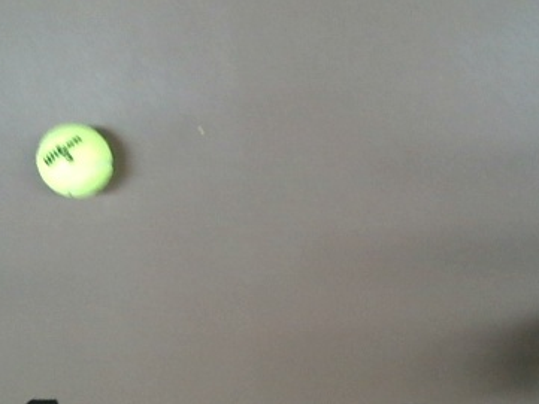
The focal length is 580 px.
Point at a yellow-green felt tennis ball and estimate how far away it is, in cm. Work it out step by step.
Pixel: (75, 157)
Edge pixels: (36, 161), (112, 161)
Apparent size = 112 - 36 = 76 px
True size: about 6.9 cm
Distance from the camera = focal length * true size / apparent size = 580 * 6.9 / 76 = 52.7 cm
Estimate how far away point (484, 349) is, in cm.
61.1
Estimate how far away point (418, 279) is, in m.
0.601
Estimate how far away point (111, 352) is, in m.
0.626
